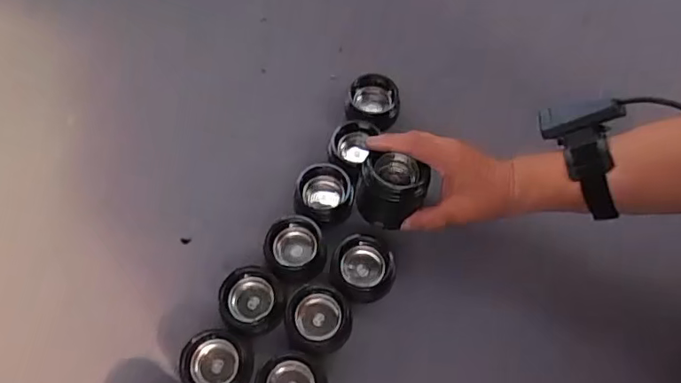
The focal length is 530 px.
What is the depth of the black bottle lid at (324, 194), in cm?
60.4
